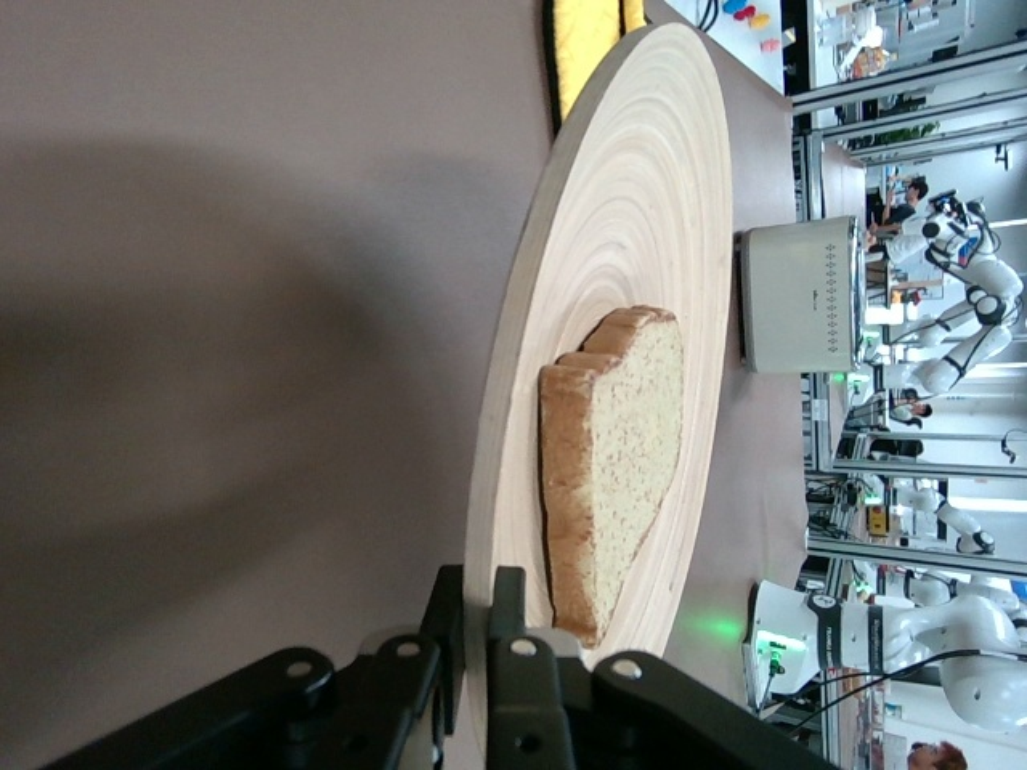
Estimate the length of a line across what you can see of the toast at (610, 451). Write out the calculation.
Actual span ≈ 12.7 cm
Edge pixels: (610, 313), (610, 623)
Span in the image = 623 - 313 = 310 px
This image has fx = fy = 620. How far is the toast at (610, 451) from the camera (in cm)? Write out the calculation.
Depth = focal length · actual span / span in the image = 620 · 12.7 / 310 = 25.4 cm
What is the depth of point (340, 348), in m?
0.321
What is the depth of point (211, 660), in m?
0.260
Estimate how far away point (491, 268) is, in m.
0.436
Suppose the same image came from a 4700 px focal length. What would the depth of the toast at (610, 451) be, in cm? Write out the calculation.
Depth = focal length · actual span / span in the image = 4700 · 12.7 / 310 = 192.5 cm
